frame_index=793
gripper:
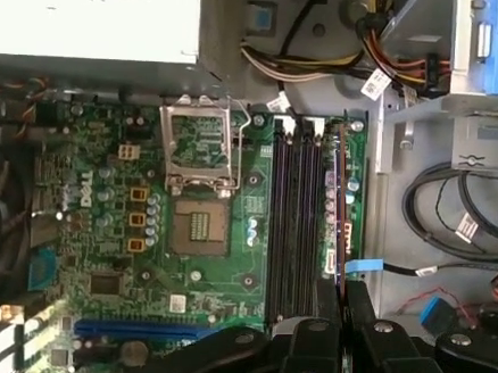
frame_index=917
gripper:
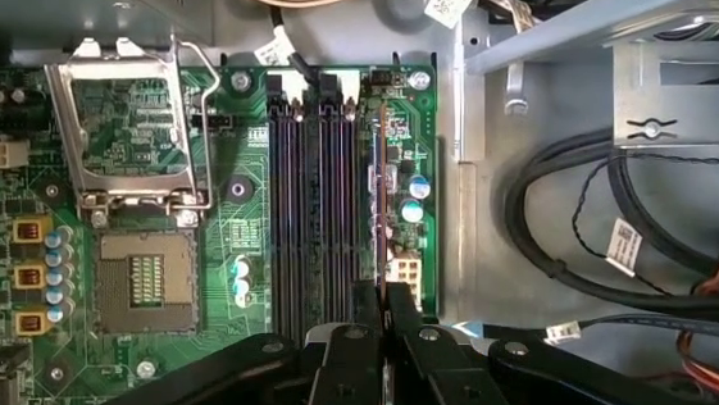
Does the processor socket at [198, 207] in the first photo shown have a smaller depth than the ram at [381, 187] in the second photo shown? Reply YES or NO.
NO.
